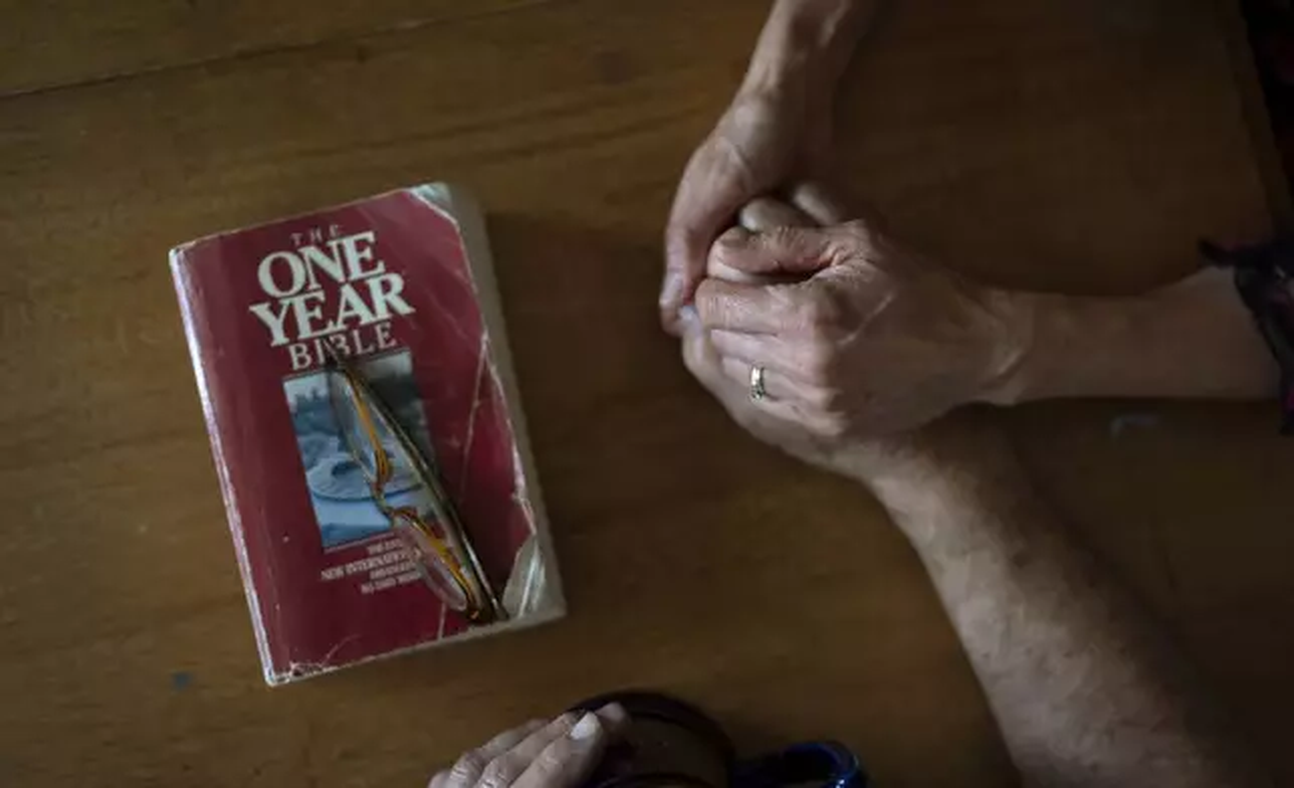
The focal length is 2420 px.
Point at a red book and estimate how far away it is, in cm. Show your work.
Location: (368, 431)
Edge pixels: (320, 214), (412, 648)
Size in the image = sqrt((412 - 320)**2 + (648 - 214)**2) = 444 px
True size ~ 20.1 cm
Depth = focal length * true size / size in the image = 2420 * 20.1 / 444 = 109.6 cm
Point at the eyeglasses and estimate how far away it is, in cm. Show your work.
Location: (408, 493)
Edge pixels: (324, 342), (485, 622)
Size in the image = sqrt((485 - 324)**2 + (622 - 342)**2) = 323 px
True size ~ 14.5 cm
Depth = focal length * true size / size in the image = 2420 * 14.5 / 323 = 108.6 cm
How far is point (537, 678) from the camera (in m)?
1.11
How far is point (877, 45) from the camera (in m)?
1.16
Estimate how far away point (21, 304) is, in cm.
111.3
